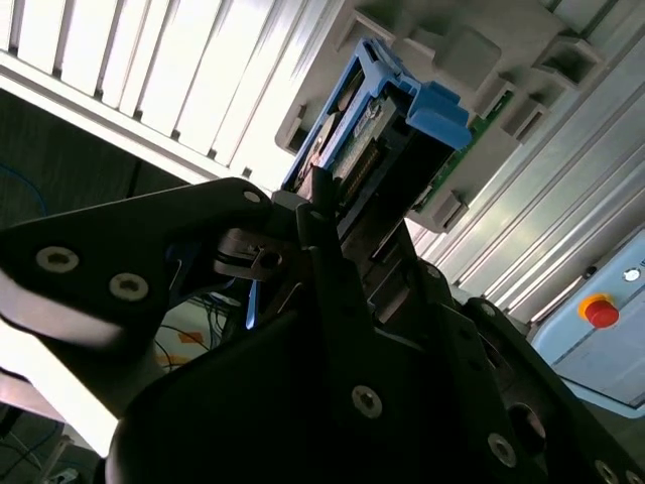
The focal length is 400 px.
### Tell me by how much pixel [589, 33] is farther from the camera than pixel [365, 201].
7.9 inches

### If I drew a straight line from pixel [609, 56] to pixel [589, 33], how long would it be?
1.2 inches

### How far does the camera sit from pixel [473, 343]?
3.6 inches

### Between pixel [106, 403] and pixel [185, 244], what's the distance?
1.5 inches

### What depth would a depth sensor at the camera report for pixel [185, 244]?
3.7 inches

